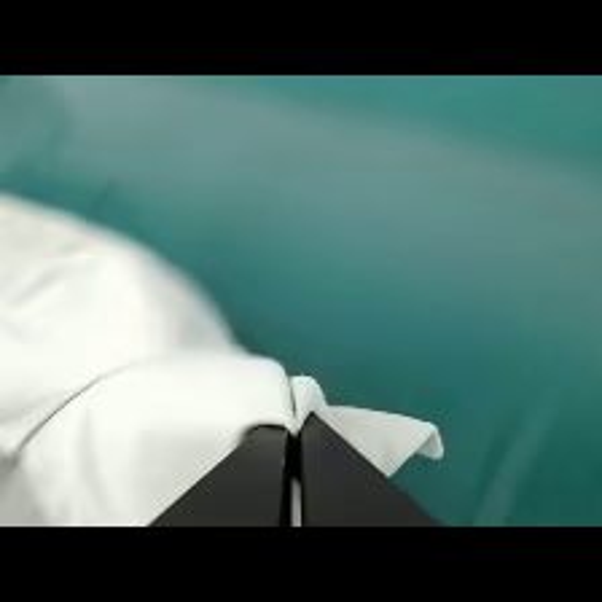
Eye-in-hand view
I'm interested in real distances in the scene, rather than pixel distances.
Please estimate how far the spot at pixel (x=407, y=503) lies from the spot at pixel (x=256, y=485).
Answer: 28 millimetres
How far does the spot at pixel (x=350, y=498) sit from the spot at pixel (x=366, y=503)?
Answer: 4 millimetres
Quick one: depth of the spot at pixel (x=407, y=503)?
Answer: 110 millimetres
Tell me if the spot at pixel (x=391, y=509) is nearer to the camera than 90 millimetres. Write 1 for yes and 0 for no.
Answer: 0
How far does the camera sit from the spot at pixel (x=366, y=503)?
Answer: 110 millimetres
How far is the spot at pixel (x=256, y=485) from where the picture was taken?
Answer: 119 millimetres
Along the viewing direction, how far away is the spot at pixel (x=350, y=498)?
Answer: 113 millimetres
